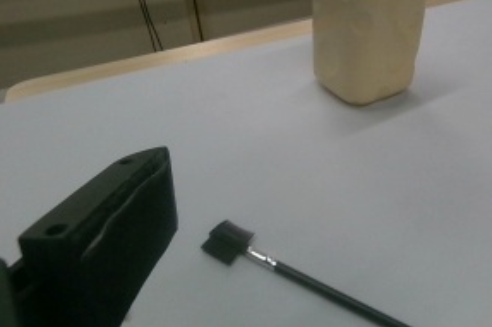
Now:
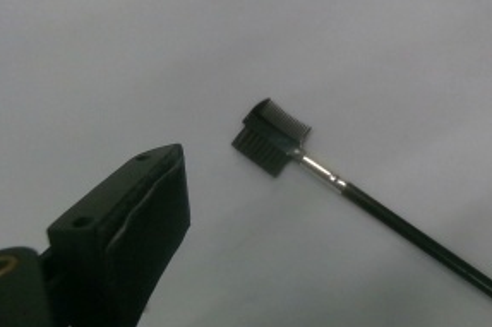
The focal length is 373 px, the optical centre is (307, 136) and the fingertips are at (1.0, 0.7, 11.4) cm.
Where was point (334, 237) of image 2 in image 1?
[269, 300]
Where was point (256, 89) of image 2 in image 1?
[219, 216]
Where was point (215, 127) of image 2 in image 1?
[190, 237]
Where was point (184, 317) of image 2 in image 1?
out of view
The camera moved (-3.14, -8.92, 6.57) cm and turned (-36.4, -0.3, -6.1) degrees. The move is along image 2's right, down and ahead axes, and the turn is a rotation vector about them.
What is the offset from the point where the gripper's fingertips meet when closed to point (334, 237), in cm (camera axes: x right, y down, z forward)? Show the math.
Same point in image 1: (269, 300)
Lens distortion: small
Corrected for the turn = (269, 300) rotated by (36.4, 0.3, 6.1) degrees = (270, 48)
Shift in y = 48 − 237 = -189 px
Pixels from centre = 48 − 136 = -88 px
Depth = (focal length × move down − pixels from centre × move ahead) ÷ shift = (373 × (-8.92) − (-88) × 6.57) ÷ (-189) = (-3327.16 − (-578.16)) ÷ (-189) = -2749 ÷ (-189) = 14.5 cm
Right of the camera = (x − centre x) × depth ÷ focal length = (334 − 307) × 14.5 ÷ 373 = 1.0 cm
Down from the camera = (y − centre y) × depth ÷ focal length = (237 − 136) × 14.5 ÷ 373 = 3.9 cm
Offset = (right, down, depth) − fingertips = (1.0, 3.9, 14.5) − (1.0, 0.7, 11.4) = (0.0, 3.2, 3.1) cm
Would closing now pinch that exact spot? no
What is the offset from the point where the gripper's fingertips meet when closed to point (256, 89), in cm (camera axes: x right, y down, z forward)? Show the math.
Same point in image 1: (219, 216)
Lens distortion: small
Corrected for the turn = (219, 216) rotated by (36.4, 0.3, 6.1) degrees = (219, -43)
Shift in y = -43 − 89 = -132 px
Pixels from centre = -43 − 136 = -179 px
Depth = (focal length × move down − pixels from centre × move ahead) ÷ shift = (373 × (-8.92) − (-179) × 6.57) ÷ (-132) = (-3327.16 − (-1176.03)) ÷ (-132) = -2151.13 ÷ (-132) = 16.3 cm
Right of the camera = (x − centre x) × depth ÷ focal length = (256 − 307) × 16.3 ÷ 373 = -2.2 cm
Down from the camera = (y − centre y) × depth ÷ focal length = (89 − 136) × 16.3 ÷ 373 = -2.1 cm
Offset = (right, down, depth) − fingertips = (-2.2, -2.1, 16.3) − (1.0, 0.7, 11.4) = (-3.2, -2.8, 4.9) cm
Would closing now pinch that exact spot? no
